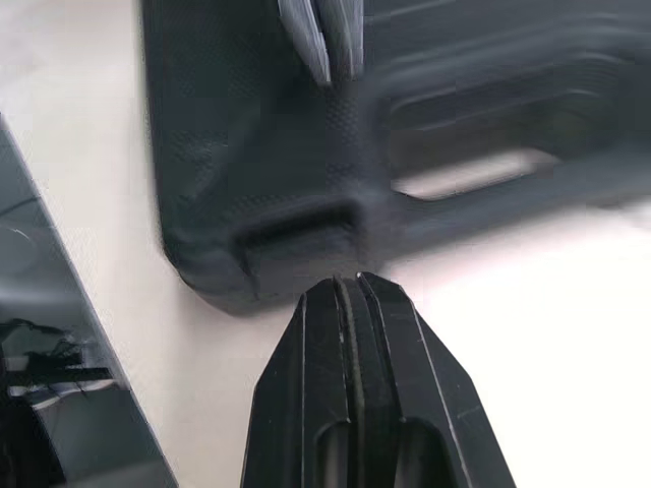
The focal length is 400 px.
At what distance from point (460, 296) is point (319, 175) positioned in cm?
7.9

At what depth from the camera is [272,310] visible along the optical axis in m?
0.156

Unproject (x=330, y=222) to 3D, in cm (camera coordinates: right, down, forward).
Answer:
(0.2, -0.6, 11.8)

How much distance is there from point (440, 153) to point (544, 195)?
45 mm

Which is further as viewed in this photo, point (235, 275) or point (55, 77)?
point (55, 77)

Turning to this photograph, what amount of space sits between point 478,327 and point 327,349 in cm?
10.3

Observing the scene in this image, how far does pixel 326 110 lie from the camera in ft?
0.395

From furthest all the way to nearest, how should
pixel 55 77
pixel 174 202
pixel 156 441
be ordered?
pixel 55 77 > pixel 156 441 > pixel 174 202

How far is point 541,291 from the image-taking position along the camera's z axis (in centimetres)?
15.5

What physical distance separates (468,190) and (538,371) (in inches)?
2.79

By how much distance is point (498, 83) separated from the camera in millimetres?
131

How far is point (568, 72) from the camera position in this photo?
0.434 ft

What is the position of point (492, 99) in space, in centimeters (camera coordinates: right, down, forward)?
(5.8, -5.0, 13.7)

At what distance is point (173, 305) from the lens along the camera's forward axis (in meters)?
0.163

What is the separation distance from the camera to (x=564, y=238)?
164 millimetres

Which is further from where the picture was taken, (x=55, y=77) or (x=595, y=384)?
(x=55, y=77)

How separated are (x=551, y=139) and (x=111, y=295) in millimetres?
193

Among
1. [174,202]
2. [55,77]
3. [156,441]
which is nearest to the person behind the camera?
[174,202]

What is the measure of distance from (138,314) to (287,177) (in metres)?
0.094

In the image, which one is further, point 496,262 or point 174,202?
point 496,262

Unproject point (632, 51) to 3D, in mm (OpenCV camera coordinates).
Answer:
(97, -61, 125)

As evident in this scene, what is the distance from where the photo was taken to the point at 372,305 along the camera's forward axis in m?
0.074

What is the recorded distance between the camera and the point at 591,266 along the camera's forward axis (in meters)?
0.158
